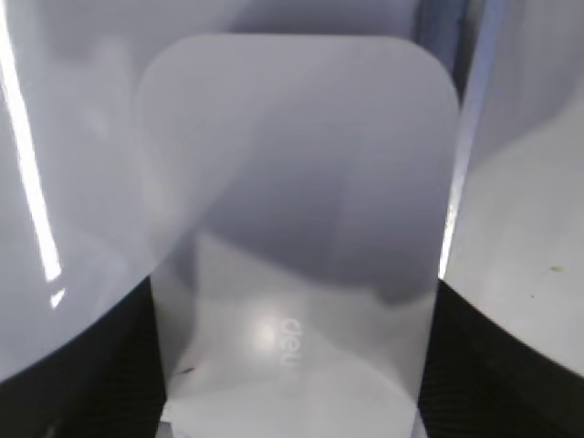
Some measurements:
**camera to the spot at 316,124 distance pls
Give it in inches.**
I'd say 3.4 inches.

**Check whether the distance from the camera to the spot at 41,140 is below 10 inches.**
Yes.

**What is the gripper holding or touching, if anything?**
The gripper's fingers are on either side of a pale, rounded-corner object, and it seems to be holding it.

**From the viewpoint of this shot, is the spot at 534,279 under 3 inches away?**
No.

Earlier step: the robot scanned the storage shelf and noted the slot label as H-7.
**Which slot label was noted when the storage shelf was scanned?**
Slot H-7

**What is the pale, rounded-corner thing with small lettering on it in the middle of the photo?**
It is a smooth, pale grey-white object with rounded corners marked "deli" or similar, but its exact type isn't clear.

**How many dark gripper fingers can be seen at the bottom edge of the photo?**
Two dark gripper fingers can be seen, one on each side.

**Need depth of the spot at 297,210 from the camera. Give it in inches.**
3.6 inches.

